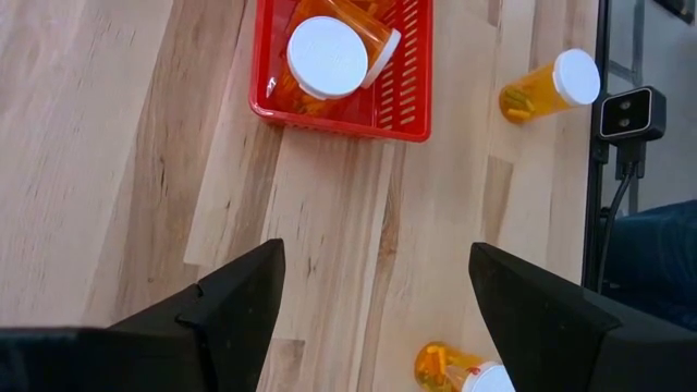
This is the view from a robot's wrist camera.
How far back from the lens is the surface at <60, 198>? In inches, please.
I'd estimate 7.8in.

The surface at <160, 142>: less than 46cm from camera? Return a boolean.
true

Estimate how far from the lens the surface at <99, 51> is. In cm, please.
21.1cm.

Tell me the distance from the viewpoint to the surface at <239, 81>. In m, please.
Roughly 0.241m.

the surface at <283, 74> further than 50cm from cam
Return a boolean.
false

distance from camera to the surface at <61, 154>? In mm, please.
About 200mm.

